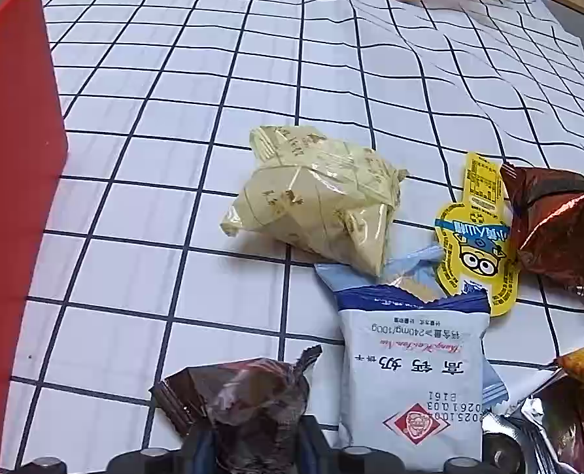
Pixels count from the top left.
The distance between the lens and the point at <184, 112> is 0.286 m.
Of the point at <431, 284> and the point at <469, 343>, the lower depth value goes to the point at <469, 343>.
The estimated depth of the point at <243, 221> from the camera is 0.201 m.
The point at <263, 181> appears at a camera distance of 0.203 m.
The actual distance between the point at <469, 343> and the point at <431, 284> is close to 0.039 m.
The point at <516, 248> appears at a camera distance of 0.218 m.
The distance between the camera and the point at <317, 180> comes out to 0.198 m.
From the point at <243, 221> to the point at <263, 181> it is 0.019 m.
